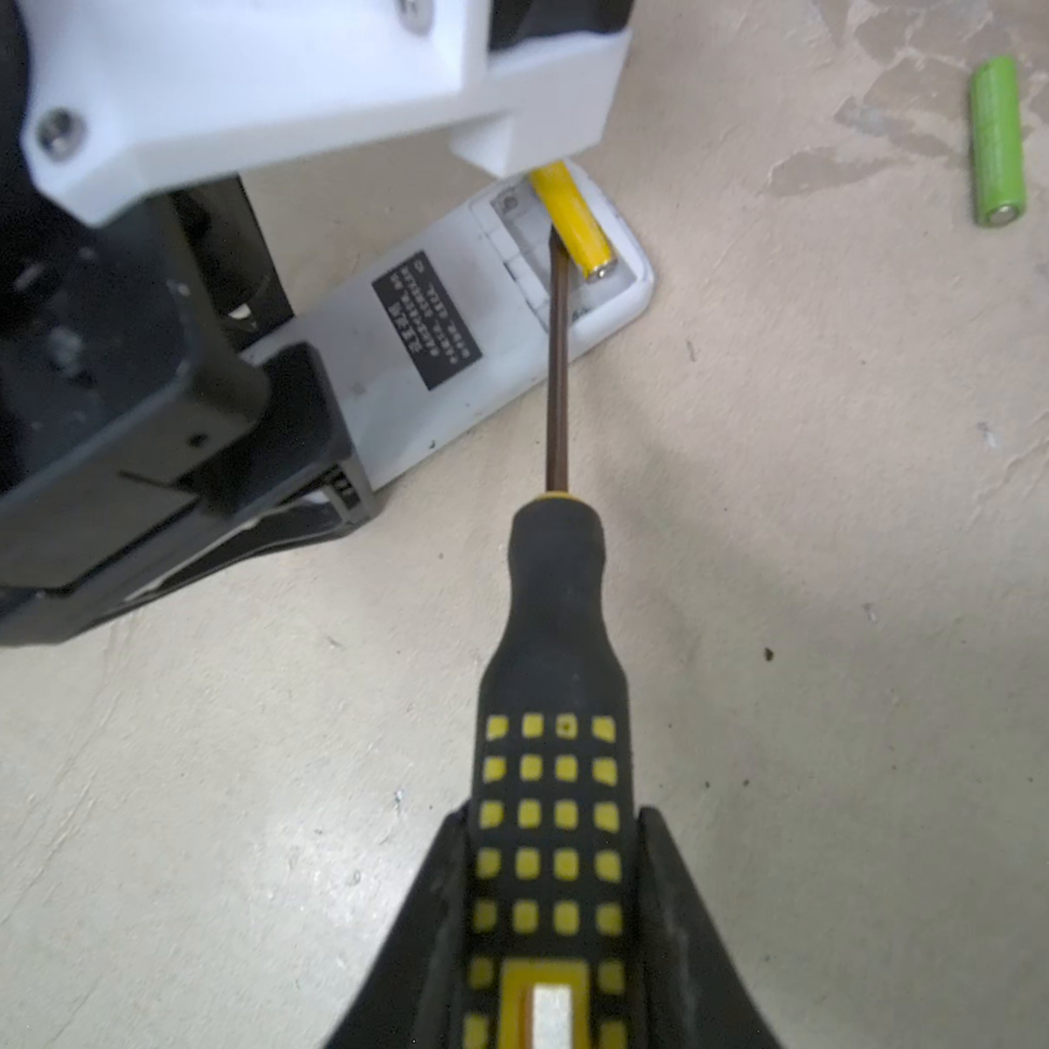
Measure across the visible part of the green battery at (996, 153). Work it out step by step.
Physical size ~ 4.5 cm
Opposite edges: (990, 59), (1001, 225)
Size in pixels = sqrt((1001 - 990)**2 + (225 - 59)**2) = 166 px
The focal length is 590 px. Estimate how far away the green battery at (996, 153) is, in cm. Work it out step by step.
Depth = focal length * physical size / size in pixels = 590 * 4.5 / 166 = 16.0 cm
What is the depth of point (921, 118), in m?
0.172
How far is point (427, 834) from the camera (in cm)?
15.3
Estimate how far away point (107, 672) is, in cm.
17.6
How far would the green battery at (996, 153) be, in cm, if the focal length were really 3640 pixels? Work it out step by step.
Depth = focal length * physical size / size in pixels = 3640 * 4.5 / 166 = 98.7 cm
